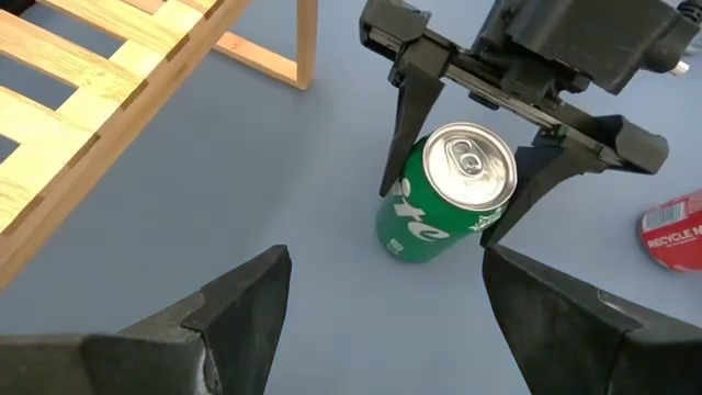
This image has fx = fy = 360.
In 'from the camera, the green Sprite soda can @ x=444, y=202 is on the ___ of the red can @ x=671, y=223', which option is incorrect, left or right?
right
From the camera's view, the green Sprite soda can @ x=444, y=202 is not on which side of the red can @ x=671, y=223: right or left?
right
